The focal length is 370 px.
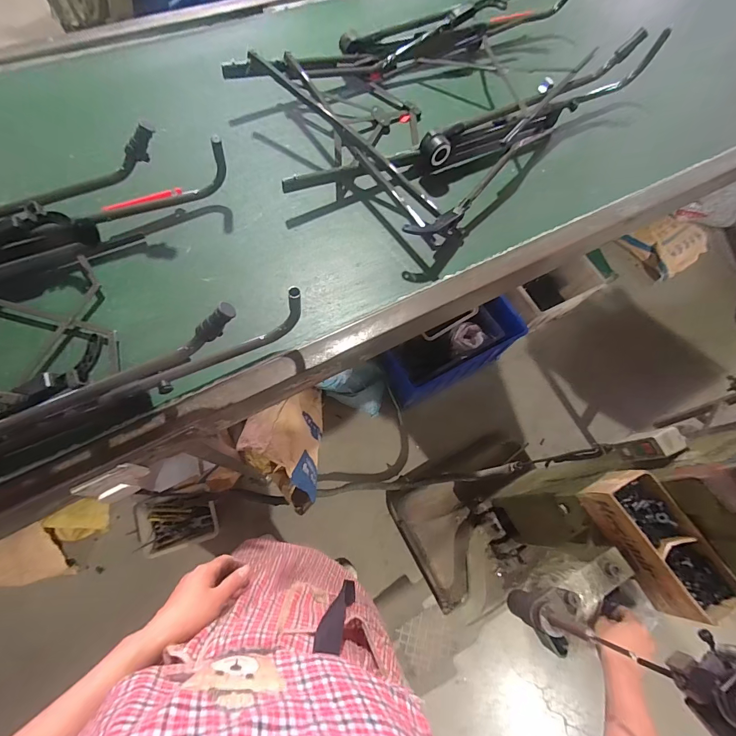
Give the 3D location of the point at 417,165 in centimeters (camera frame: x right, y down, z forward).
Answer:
(11.8, -48.0, 88.5)

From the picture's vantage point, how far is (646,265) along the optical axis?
68.52 inches

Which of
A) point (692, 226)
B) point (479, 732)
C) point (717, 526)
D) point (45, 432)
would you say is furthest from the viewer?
point (692, 226)

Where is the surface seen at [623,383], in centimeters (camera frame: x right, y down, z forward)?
(113.2, 6.8, 166.3)

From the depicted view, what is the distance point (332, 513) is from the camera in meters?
1.30

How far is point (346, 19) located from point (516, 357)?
1.25 meters

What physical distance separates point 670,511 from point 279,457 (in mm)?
836

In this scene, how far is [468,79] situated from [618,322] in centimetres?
122.6

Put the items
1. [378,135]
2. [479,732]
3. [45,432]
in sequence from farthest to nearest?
[479,732], [378,135], [45,432]

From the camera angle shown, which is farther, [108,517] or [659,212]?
[108,517]

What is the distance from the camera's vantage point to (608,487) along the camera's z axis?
57.3 centimetres

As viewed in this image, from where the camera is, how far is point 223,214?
2.619 ft

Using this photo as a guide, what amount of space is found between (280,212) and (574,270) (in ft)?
4.09

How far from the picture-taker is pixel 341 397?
140.1cm

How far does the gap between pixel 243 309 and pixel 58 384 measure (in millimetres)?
307

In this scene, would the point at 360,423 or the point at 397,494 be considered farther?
the point at 360,423

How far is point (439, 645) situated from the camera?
1129 mm

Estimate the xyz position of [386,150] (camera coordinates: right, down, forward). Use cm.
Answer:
(4.4, -53.3, 91.6)

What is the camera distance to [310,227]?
2.641 ft

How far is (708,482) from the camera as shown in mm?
498

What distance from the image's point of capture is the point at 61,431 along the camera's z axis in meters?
0.58

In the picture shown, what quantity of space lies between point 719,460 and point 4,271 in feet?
3.94

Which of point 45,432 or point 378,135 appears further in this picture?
point 378,135
